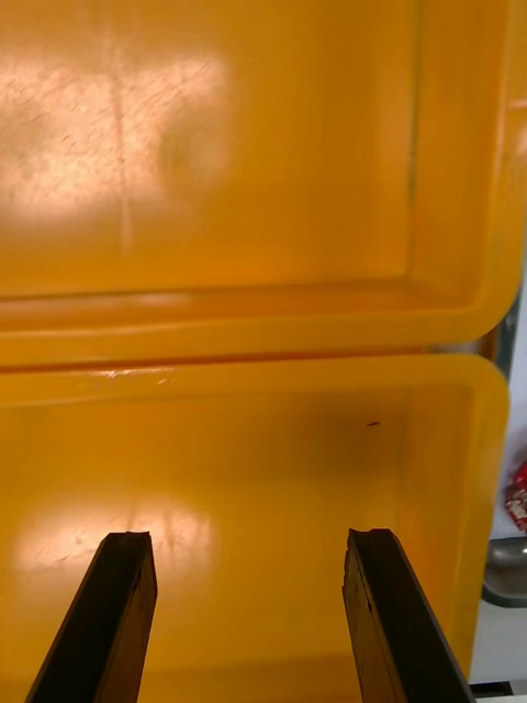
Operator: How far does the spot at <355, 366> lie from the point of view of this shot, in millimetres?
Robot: 185 millimetres
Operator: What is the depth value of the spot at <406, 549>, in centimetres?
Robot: 27.4 centimetres
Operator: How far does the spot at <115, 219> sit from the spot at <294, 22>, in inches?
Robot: 5.2 inches
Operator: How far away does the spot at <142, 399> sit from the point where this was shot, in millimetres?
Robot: 184 millimetres
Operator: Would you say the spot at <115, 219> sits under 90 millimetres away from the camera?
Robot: no
